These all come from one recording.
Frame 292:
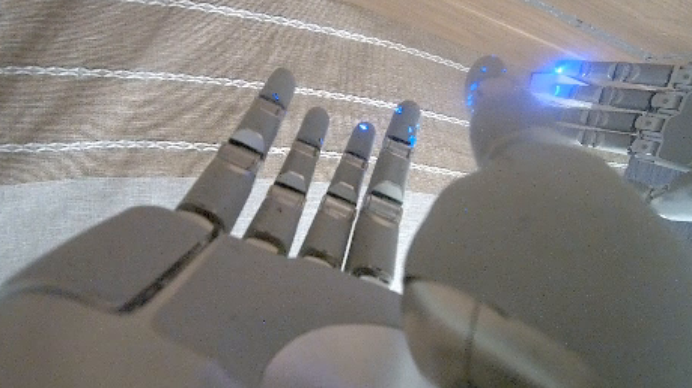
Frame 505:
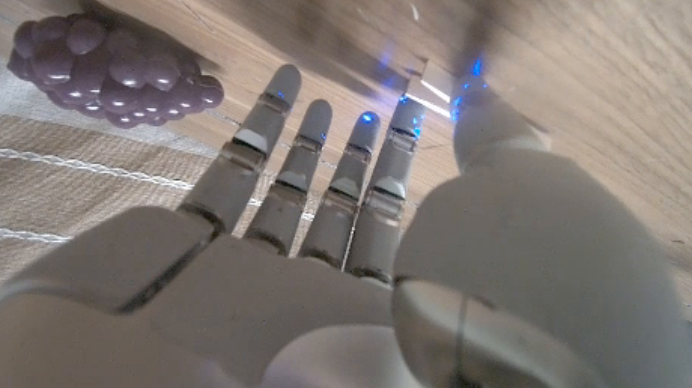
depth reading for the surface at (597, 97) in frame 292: 348 mm.
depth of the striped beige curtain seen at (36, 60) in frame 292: 493 mm.
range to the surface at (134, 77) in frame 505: 192 mm.
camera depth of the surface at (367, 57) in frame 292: 641 mm.
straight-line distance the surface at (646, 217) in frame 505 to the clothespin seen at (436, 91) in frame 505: 185 mm.
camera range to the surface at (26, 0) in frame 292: 476 mm.
